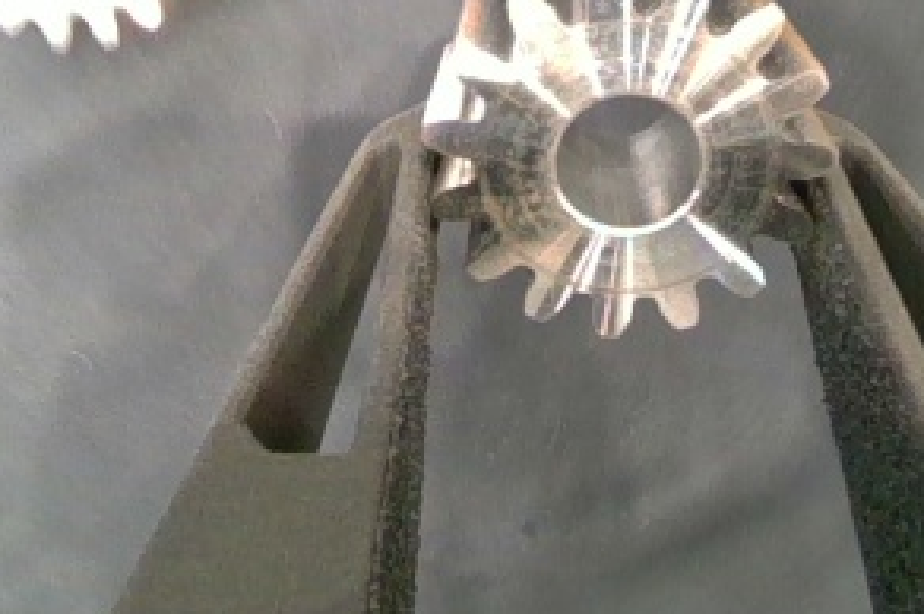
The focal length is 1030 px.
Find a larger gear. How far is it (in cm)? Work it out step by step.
Pixel: (631, 74)
Edges: (461, 31), (771, 214)
Size in the image = √((771 - 461)² + (214 - 31)²) = 360 px
Actual size ≈ 3.7 cm
Depth = focal length × actual size / size in the image = 1030 × 3.7 / 360 = 10.6 cm
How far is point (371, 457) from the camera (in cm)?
7.4
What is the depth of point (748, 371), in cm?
20.3
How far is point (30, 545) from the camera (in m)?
0.229
